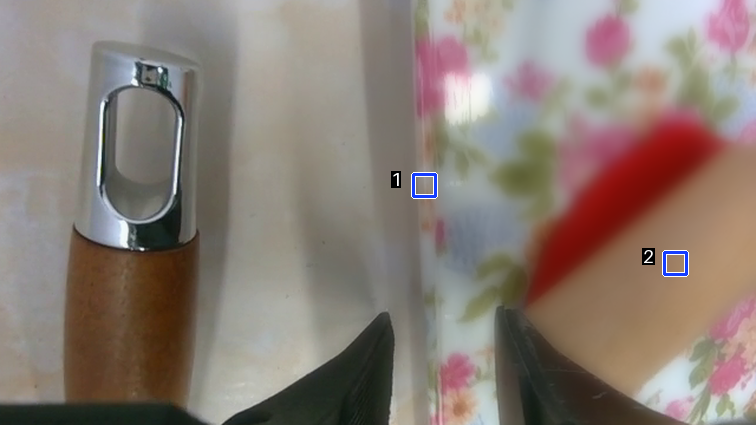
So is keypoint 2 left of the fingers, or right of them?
right

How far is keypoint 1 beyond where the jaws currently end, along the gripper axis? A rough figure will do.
roughly 1 inch

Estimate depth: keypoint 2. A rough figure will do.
roughly 6 inches

